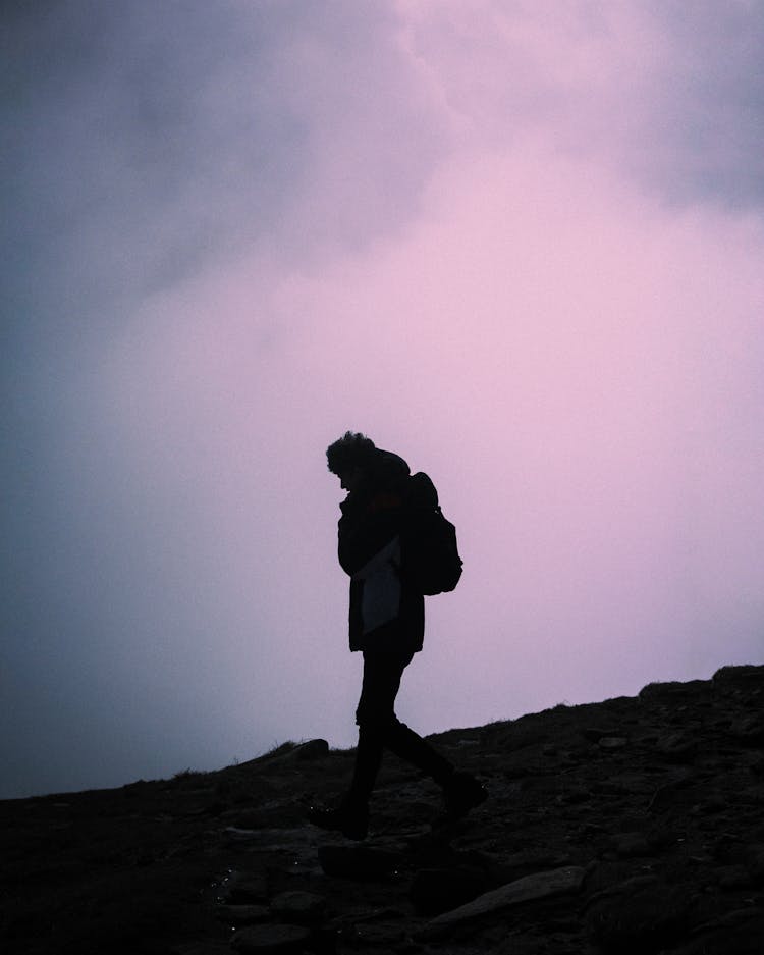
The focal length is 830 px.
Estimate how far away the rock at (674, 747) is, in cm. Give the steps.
Edges: (654, 747), (698, 747)
Real size ≈ 37.6 cm
Size in pixels = 698 - 654 = 44 px
Distance = focal length * real size / size in pixels = 830 * 37.6 / 44 = 709.3 cm
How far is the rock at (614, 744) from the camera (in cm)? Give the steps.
Edges: (597, 744), (626, 743)
Real size ≈ 28.1 cm
Size in pixels = sqrt((626 - 597)^2 + (744 - 743)^2) = 29 px
Distance = focal length * real size / size in pixels = 830 * 28.1 / 29 = 804.2 cm
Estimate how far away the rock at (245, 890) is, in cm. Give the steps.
Edges: (221, 888), (268, 888)
Real size ≈ 26.5 cm
Size in pixels = 268 - 221 = 47 px
Distance = focal length * real size / size in pixels = 830 * 26.5 / 47 = 468.0 cm
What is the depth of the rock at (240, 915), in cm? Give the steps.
Edges: (217, 915), (269, 913)
Real size ≈ 27.2 cm
Size in pixels = sqrt((269 - 217)^2 + (915 - 913)^2) = 52 px
Distance = focal length * real size / size in pixels = 830 * 27.2 / 52 = 434.2 cm
